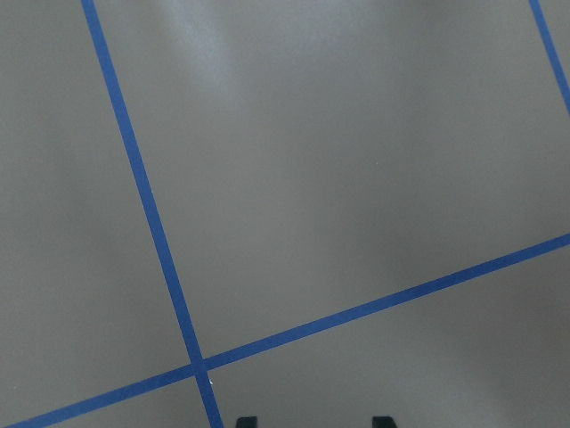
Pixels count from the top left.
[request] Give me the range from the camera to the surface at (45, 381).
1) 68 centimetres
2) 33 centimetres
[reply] 2
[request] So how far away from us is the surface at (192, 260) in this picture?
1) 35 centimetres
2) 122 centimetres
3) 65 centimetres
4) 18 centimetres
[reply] 1
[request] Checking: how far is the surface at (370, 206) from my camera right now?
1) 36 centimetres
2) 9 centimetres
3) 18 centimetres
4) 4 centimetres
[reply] 1
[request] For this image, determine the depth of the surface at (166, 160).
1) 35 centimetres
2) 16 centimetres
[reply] 1
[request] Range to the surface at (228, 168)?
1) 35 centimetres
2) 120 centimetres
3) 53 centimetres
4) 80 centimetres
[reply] 1
